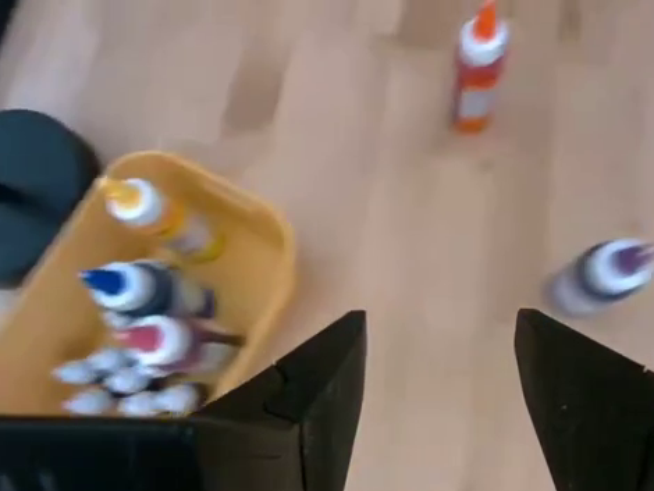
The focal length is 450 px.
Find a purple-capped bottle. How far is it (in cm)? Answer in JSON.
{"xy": [611, 270], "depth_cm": 24.2}
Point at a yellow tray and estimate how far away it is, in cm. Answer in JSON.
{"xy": [52, 333], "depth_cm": 30.8}
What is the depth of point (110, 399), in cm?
30.8
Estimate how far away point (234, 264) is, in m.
0.352
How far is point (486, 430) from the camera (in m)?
0.313
